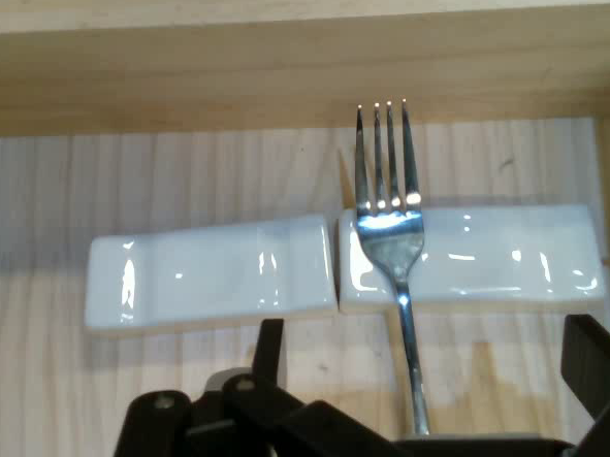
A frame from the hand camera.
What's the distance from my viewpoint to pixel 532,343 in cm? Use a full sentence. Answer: The range from the camera to pixel 532,343 is 26.5 cm.
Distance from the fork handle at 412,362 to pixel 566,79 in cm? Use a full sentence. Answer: The 3D distance between pixel 566,79 and the fork handle at 412,362 comes to 12.9 cm.
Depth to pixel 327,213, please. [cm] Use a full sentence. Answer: The camera's distance to pixel 327,213 comes out to 28.3 cm.
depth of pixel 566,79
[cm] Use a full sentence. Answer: From the viewpoint of this photo, pixel 566,79 is 25.1 cm away.
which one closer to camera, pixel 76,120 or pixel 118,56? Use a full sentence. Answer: Of the two, pixel 76,120 and pixel 118,56, the one nearest the camera is pixel 118,56.
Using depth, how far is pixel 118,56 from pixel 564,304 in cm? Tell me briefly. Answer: Straight-line distance, pixel 118,56 to pixel 564,304: 19.9 cm.
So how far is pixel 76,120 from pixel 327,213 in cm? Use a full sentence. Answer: Pixel 76,120 and pixel 327,213 are 12.0 cm apart.
